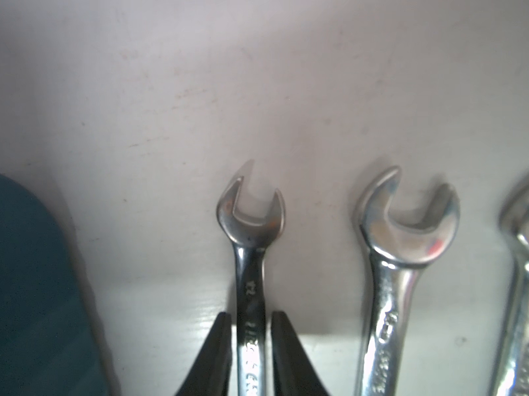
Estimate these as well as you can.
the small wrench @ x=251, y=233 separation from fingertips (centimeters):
4
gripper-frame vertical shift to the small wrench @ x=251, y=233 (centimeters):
4 up
